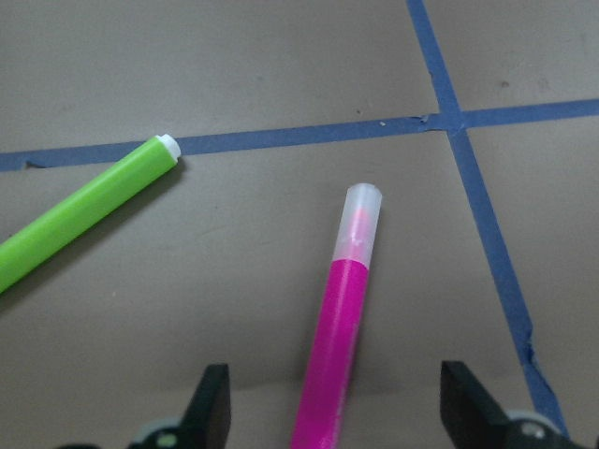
- is point 131,82 nearer to camera compared to point 488,248
Reply YES or NO.
- NO
- camera to point 70,105 distance pls
Round it.
- 21 cm
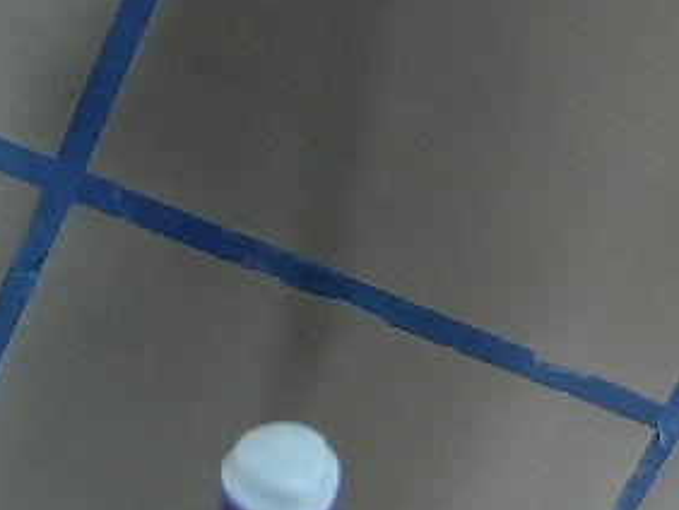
- is point 311,22 nearer to camera compared to point 251,460
Reply YES or NO.
- NO
- camera to point 461,316 distance pls
Round it.
- 39 cm
